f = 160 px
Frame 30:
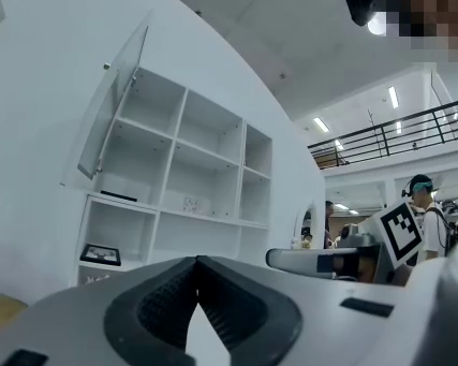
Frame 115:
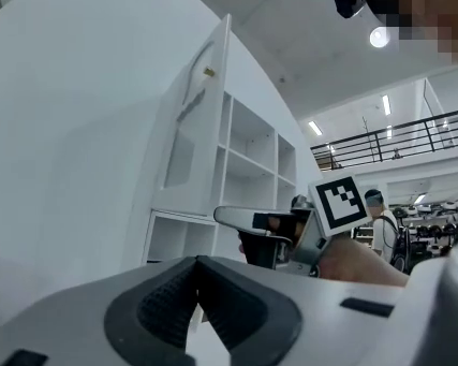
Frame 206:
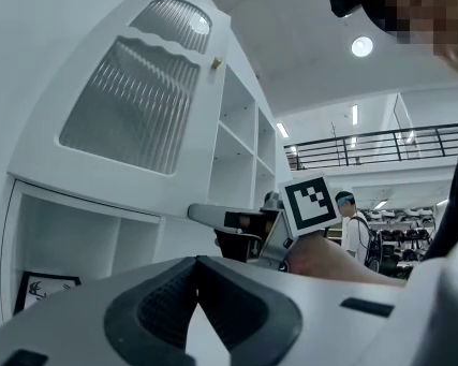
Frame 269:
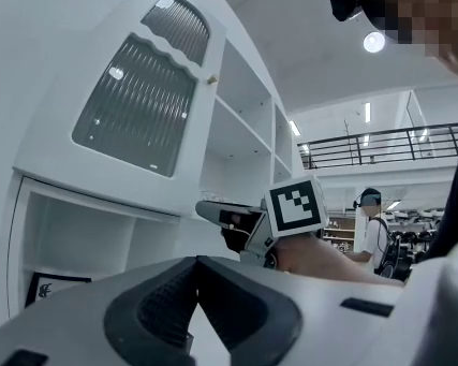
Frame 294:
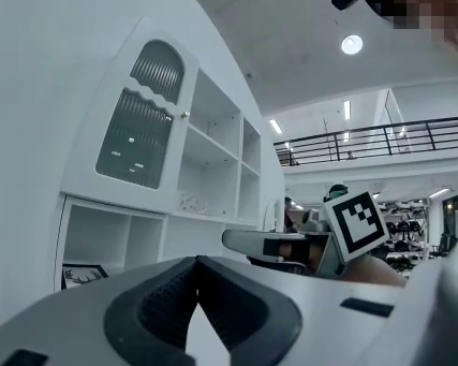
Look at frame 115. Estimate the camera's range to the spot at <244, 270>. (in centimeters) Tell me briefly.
Roughly 9 cm.
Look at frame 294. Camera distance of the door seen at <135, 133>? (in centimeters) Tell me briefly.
About 36 cm.
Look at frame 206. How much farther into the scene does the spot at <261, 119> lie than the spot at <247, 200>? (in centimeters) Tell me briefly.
Roughly 24 cm farther from the camera.
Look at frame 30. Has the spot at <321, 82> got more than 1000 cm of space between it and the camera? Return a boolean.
false
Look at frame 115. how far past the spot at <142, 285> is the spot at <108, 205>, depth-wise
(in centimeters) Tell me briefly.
Around 48 cm, I think.
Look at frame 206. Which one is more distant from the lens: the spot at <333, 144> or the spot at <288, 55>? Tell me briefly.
That would be the spot at <333, 144>.
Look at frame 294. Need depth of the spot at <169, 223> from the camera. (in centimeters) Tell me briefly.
The spot at <169, 223> sits about 74 cm away.
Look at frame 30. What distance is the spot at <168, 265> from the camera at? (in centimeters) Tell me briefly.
9 cm from the camera.
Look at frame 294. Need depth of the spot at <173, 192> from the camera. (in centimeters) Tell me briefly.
That's 46 cm.
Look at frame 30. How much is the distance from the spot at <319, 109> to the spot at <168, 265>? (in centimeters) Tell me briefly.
It's about 642 cm.
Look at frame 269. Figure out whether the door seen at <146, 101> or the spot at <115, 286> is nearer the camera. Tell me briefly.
The spot at <115, 286> is closer to the camera.
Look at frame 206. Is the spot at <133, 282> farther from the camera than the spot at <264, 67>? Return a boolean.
false
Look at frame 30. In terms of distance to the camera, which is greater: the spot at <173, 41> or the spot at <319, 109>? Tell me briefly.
The spot at <319, 109> is the more distant one.
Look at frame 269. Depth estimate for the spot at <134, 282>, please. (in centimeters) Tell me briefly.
7 cm, roughly.
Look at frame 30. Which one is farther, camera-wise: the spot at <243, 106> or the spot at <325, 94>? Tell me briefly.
My answer is the spot at <325, 94>.
